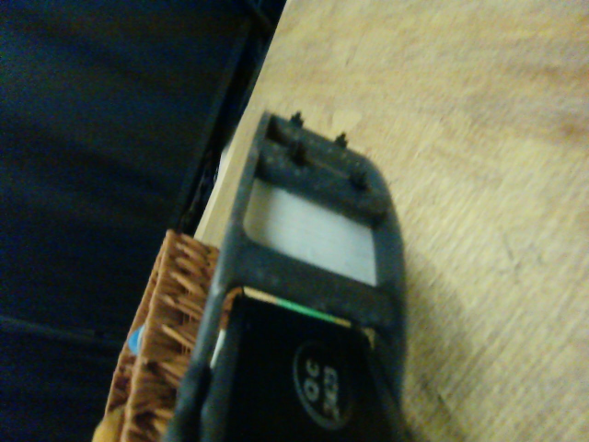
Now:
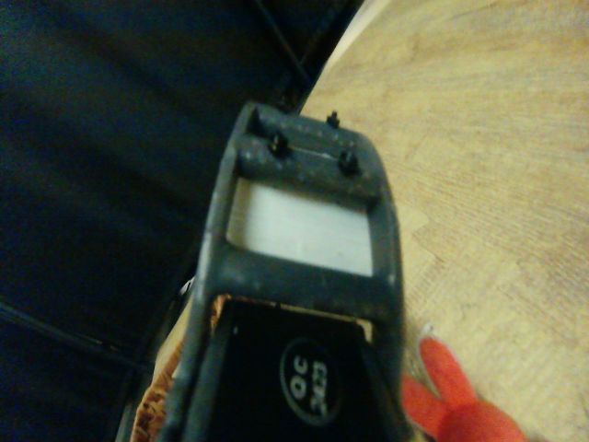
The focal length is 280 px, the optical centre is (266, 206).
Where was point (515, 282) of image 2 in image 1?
[436, 143]
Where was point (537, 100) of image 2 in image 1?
out of view
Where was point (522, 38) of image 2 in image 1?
out of view
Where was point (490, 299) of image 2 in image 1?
[410, 170]
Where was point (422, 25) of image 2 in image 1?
out of view
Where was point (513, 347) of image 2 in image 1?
[431, 210]
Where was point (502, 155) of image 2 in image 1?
[430, 19]
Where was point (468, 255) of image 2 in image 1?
[394, 134]
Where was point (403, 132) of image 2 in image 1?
[346, 38]
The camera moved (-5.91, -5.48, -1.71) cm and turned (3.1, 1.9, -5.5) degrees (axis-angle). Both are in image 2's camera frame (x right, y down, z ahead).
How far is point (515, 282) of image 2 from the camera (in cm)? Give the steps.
Same point in image 1: (436, 143)
Lens distortion: too large to triangulate
Estimated depth ~ 14.8 cm
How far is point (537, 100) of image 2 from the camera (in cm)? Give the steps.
Same point in image 1: out of view, so can't triangulate
Estimated depth ~ 17.7 cm
